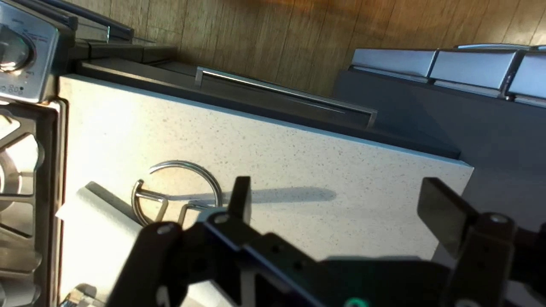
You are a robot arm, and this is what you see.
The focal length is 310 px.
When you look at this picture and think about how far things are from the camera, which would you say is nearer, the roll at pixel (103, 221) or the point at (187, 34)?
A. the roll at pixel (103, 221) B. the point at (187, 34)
A
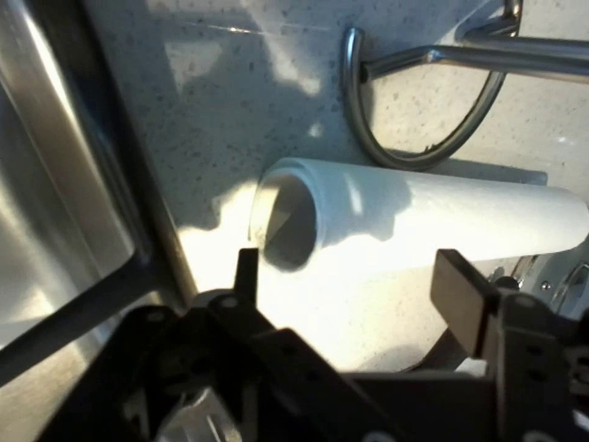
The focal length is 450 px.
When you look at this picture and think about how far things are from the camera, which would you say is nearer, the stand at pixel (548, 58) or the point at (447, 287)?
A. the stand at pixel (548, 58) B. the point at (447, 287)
B
